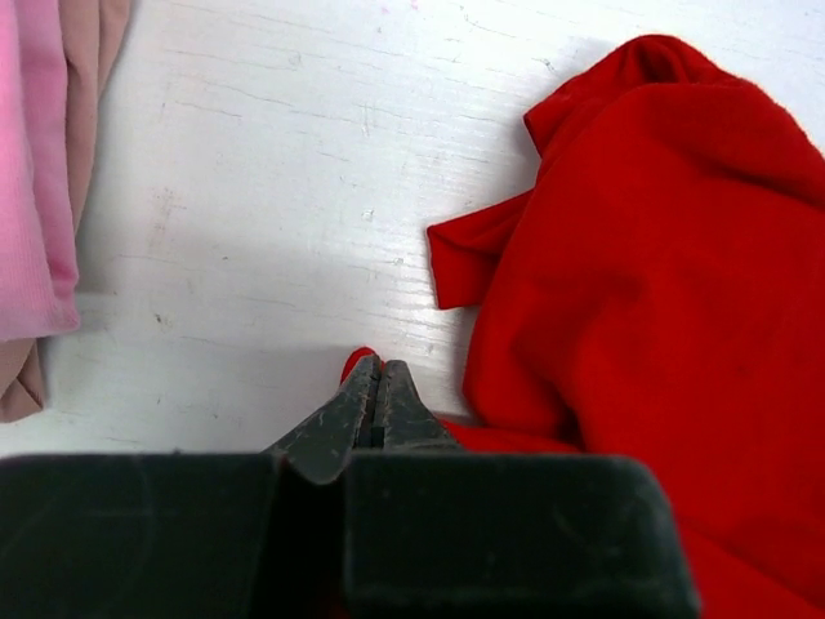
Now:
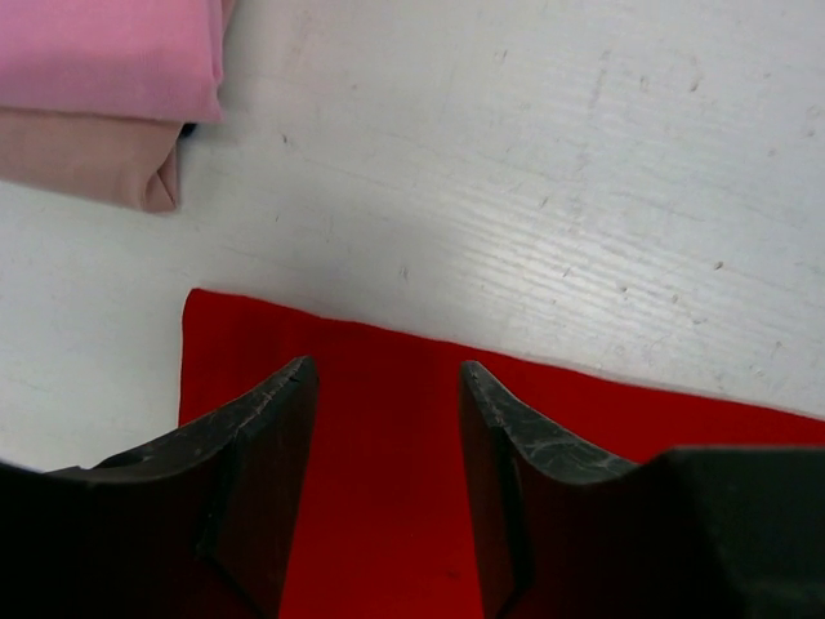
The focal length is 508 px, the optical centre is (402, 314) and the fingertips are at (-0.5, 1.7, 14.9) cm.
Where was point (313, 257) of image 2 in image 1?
[204, 436]
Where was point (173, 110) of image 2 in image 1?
[15, 333]
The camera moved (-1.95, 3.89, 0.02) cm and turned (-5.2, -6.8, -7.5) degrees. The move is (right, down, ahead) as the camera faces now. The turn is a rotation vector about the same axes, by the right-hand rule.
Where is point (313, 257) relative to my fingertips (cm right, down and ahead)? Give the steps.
Same point in image 1: (204, 436)
Lens distortion: small
Corrected for the turn = (204, 436) rotated by (5.2, 6.8, 7.5) degrees = (263, 363)
Disparity in y = 363 - 257 = 106 px
Pixels from centre = 363 - 314 = 49 px
Depth = (focal length * move down - pixels from centre * move ahead) / disparity = (508 * 3.89 - 49 * 0.02) / 106 = (1976.12 - 0.98) / 106 = 1975.14 / 106 = 18.6 cm
Right of the camera = (x - centre x) * depth / focal length = (313 - 402) * 18.6 / 508 = -3.3 cm
Down from the camera = (y - centre y) * depth / focal length = (257 - 314) * 18.6 / 508 = -2.1 cm
Offset = (right, down, depth) - fingertips = (-3.3, -2.1, 18.6) - (-0.5, 1.7, 14.9) = (-2.8, -3.8, 3.7) cm
Between the fingers? no
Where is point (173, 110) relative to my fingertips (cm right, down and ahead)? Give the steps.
Same point in image 1: (15, 333)
Lens distortion: small
Corrected for the turn = (15, 333) rotated by (5.2, 6.8, 7.5) degrees = (105, 244)
Disparity in y = 244 - 110 = 134 px
Pixels from centre = 244 - 314 = -70 px
Depth = (focal length * move down - pixels from centre * move ahead) / disparity = (508 * 3.89 - (-70) * 0.02) / 134 = (1976.12 - (-1.4)) / 134 = 1977.52 / 134 = 14.8 cm
Right of the camera = (x - centre x) * depth / focal length = (173 - 402) * 14.8 / 508 = -6.7 cm
Down from the camera = (y - centre y) * depth / focal length = (110 - 314) * 14.8 / 508 = -5.9 cm
Offset = (right, down, depth) - fingertips = (-6.7, -5.9, 14.8) - (-0.5, 1.7, 14.9) = (-6.2, -7.6, -0.1) cm
Between the fingers? no
